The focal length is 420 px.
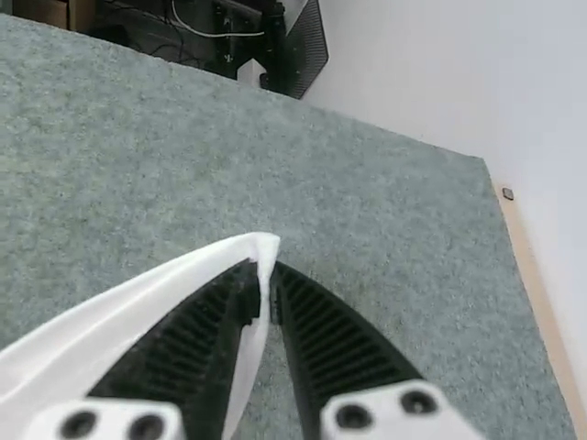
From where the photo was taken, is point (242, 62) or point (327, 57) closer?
point (327, 57)

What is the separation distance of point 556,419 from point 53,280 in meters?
0.415

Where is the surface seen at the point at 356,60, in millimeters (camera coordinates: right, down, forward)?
(150, -343, 928)

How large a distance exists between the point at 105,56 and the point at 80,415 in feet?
1.064

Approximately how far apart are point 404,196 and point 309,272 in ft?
0.472

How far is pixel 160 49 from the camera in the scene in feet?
4.112

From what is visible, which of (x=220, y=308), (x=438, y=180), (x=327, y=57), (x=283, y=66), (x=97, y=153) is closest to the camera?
(x=220, y=308)

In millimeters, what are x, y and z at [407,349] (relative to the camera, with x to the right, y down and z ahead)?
(94, 107, 330)

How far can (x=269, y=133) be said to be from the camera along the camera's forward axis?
372mm

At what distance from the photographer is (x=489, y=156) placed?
0.567 metres

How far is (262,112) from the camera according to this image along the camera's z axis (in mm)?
379

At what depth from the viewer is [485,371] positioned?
35.3 centimetres

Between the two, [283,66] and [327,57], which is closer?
[327,57]

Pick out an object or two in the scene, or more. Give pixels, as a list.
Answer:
- white shirt [138,297]

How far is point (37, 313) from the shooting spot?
0.234 m

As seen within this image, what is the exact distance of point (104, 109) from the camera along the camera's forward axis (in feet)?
1.021

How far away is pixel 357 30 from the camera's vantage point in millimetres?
937

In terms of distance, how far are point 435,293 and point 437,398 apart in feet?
1.024
